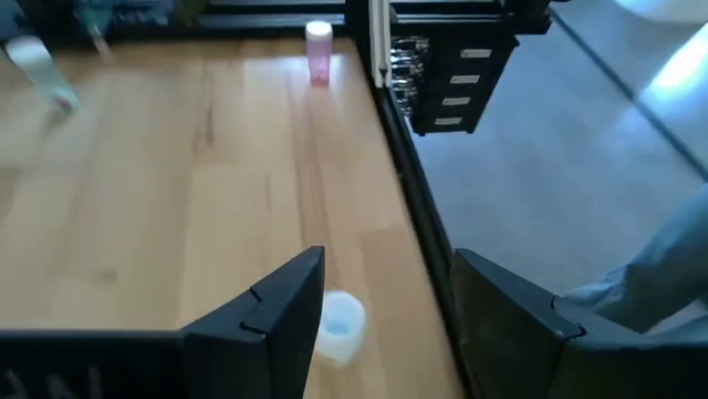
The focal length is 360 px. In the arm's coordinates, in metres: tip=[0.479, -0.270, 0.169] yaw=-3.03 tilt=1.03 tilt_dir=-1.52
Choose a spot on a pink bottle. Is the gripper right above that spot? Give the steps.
Pink bottle: at (318, 29)
Where the gripper would land: (346, 387)
Error right in the image ≈ -0.043 m
Error up in the image ≈ 0.325 m
Image right, in the arm's axes = (cos(yaw), sin(yaw)) = (cos(-3.03), sin(-3.03)) = (-0.994, -0.111)
Image up, in the arm's axes = (-sin(yaw), cos(yaw)) = (0.111, -0.994)
Move = error right × image right + error up × image up = -0.043 × (-0.994, -0.111) + 0.325 × (0.111, -0.994) = (0.079, -0.318) m
Goal = tip + move = (0.479, -0.270) + (0.079, -0.318) = (0.558, -0.588) m
Length of the move = √(0.079² + (-0.318)²) = 0.328 m
Lined up (within 0.02 m)? 0.328 ≥ 0.02, so no
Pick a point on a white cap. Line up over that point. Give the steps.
White cap: at (28, 53)
Where the gripper would land: (346, 387)
Error right in the image ≈ -0.289 m
Error up in the image ≈ 0.241 m
Image right, in the arm's axes = (cos(yaw), sin(yaw)) = (cos(-3.03), sin(-3.03)) = (-0.994, -0.111)
Image up, in the arm's axes = (-sin(yaw), cos(yaw)) = (0.111, -0.994)
Move = error right × image right + error up × image up = -0.289 × (-0.994, -0.111) + 0.241 × (0.111, -0.994) = (0.314, -0.207) m
Goal = tip + move = (0.479, -0.270) + (0.314, -0.207) = (0.793, -0.477) m
Length of the move = √(0.314² + (-0.207)²) = 0.376 m
Already lined up (within 0.02 m)? 0.376 ≥ 0.02, so no
